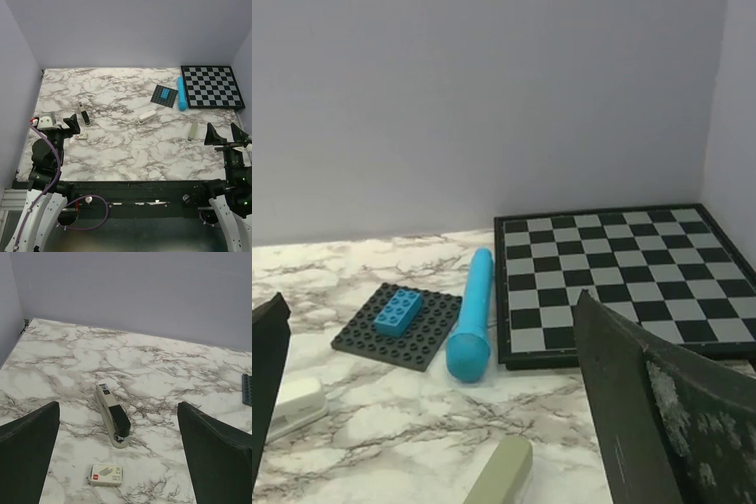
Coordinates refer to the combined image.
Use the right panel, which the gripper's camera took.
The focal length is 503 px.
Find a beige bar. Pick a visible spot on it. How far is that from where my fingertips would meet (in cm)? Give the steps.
Where the fingertips would meet: pixel (429, 313), depth: about 14.9 cm
Beige bar: pixel (495, 493), depth: about 38.1 cm
Ahead = object depth - fingertip depth = 38.1 - 14.9 = 23.2 cm
Right of the fingertips: about 4.0 cm
Down from the fingertips: about 16.9 cm
Total distance = sqrt(ahead^2 + right^2 + down^2) = sqrt(23.2^2 + 4.0^2 + 16.9^2) = 29.0 cm
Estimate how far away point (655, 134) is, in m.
0.72
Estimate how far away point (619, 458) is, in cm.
11.1
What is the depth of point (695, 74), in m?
0.68
